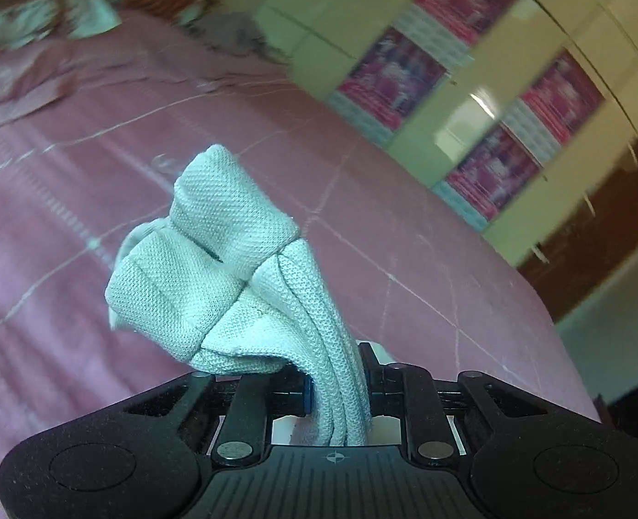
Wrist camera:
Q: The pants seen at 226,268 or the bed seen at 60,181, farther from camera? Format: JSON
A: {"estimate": "bed"}
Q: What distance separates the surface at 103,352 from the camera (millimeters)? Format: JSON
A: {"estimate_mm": 201}
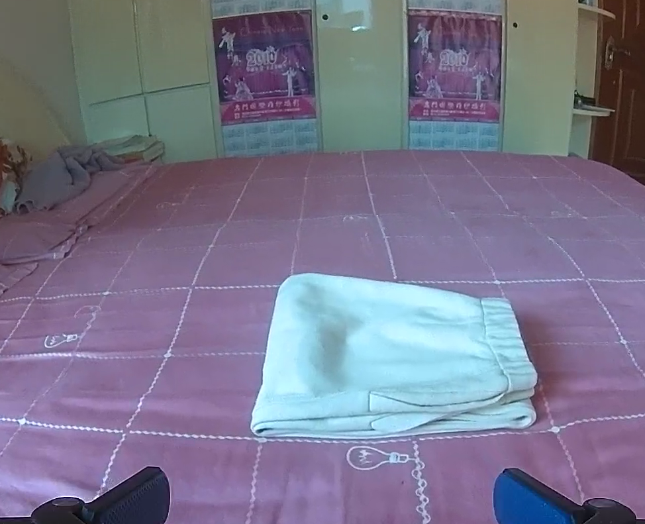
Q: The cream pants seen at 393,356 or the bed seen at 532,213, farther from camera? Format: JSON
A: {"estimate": "bed"}
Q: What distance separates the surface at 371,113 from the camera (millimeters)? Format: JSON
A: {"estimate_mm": 1964}
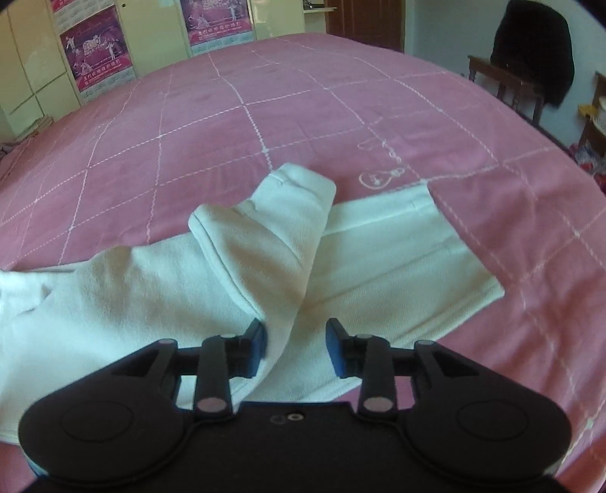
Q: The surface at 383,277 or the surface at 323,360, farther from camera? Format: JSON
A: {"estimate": "surface at 383,277"}
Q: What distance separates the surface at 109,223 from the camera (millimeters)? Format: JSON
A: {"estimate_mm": 302}
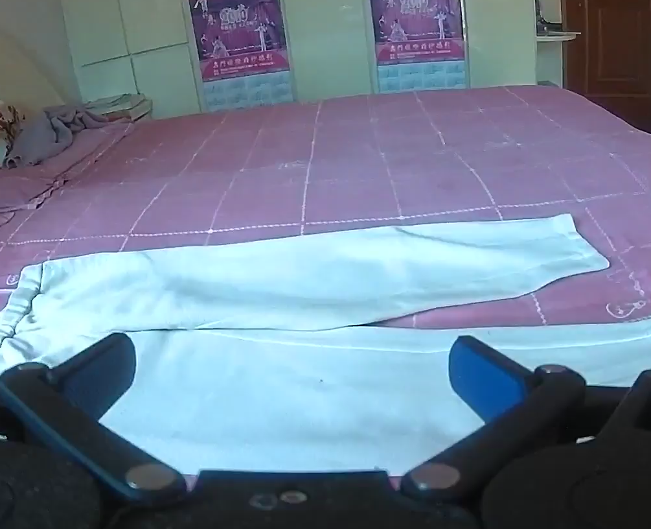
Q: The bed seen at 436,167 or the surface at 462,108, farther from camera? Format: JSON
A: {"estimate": "surface at 462,108"}
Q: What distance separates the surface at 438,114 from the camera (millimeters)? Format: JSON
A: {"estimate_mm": 1209}
